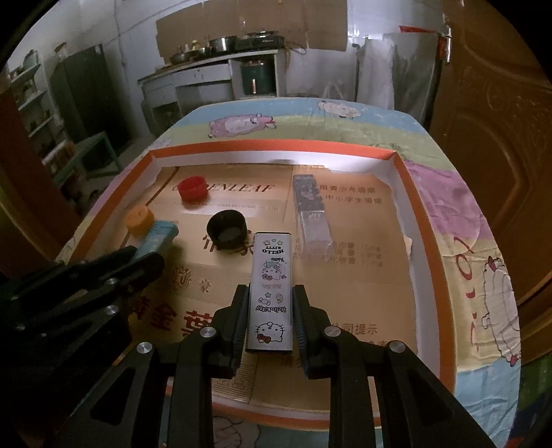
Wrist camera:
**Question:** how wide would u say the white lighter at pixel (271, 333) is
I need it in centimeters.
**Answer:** Probably around 2.3 cm.

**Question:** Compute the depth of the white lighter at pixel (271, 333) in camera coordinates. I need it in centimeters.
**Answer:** I'd say 10.6 cm.

